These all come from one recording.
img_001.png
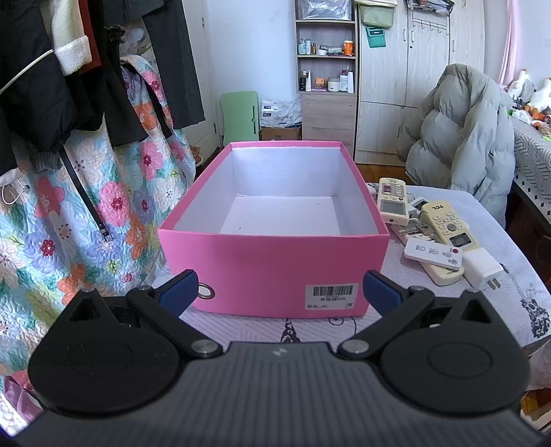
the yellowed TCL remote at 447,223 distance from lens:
13.5 in.
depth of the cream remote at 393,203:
14.9 in.
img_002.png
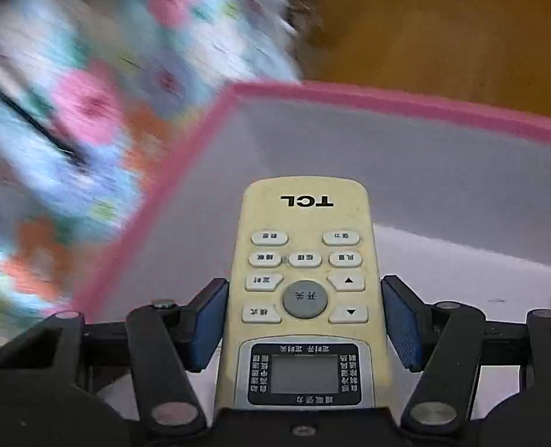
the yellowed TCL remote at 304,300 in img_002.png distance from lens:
4.9 in.
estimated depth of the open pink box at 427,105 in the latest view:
7.1 in.
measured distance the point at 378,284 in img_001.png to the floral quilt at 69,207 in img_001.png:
34.0 in.
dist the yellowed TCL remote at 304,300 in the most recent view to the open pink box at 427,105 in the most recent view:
4.3 in.
